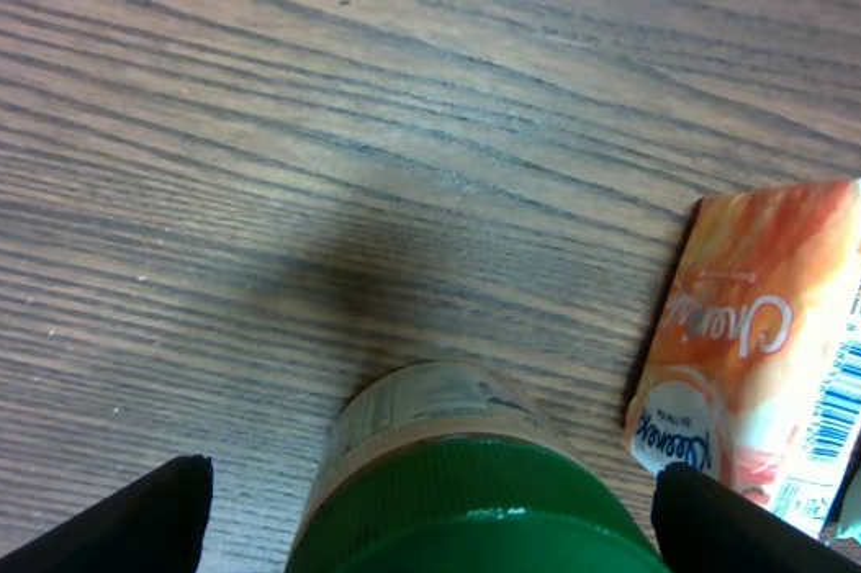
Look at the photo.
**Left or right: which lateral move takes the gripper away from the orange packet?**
Left.

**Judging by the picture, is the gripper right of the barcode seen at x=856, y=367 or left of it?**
Left.

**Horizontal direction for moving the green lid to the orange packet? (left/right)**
Right.

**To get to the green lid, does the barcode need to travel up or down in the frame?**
Down.

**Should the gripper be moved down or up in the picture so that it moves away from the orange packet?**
Down.

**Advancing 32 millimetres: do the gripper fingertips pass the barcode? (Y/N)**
Y.

